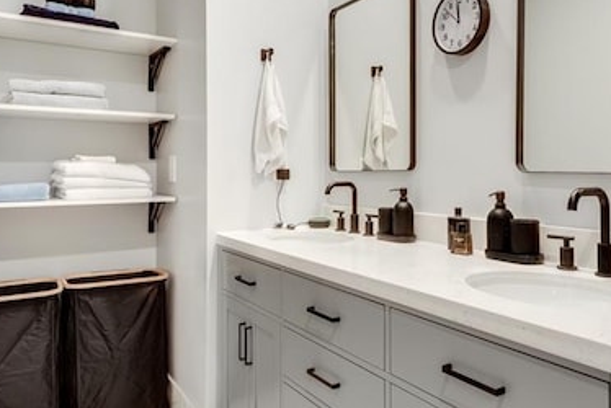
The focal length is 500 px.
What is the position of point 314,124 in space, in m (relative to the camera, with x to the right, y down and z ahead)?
(0.05, -0.39, 2.43)

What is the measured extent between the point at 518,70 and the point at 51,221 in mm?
2213

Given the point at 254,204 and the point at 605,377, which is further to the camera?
the point at 254,204

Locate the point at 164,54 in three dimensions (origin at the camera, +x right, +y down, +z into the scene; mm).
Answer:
(-731, -779, 2561)

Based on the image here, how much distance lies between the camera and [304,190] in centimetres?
242

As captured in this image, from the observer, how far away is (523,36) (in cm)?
152

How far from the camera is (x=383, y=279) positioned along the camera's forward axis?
1.24m

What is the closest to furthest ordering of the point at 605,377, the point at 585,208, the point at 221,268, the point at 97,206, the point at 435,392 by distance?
the point at 605,377 → the point at 435,392 → the point at 585,208 → the point at 221,268 → the point at 97,206

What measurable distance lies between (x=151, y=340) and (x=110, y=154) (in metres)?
0.98

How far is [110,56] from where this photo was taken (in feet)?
8.52

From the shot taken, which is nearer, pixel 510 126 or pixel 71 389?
pixel 510 126

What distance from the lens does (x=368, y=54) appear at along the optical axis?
2181 mm

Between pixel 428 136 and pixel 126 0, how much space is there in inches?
71.5

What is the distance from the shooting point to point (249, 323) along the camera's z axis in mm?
1923

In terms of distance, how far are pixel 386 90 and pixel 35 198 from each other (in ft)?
5.20

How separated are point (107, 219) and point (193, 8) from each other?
1173 mm

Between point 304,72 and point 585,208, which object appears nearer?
point 585,208

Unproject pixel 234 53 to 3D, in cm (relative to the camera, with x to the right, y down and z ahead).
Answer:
(-31, -67, 217)

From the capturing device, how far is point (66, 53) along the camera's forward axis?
250 centimetres

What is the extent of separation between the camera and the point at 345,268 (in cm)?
139

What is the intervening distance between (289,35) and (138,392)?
183 cm

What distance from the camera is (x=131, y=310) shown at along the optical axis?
235cm

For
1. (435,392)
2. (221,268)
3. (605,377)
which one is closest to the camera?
(605,377)
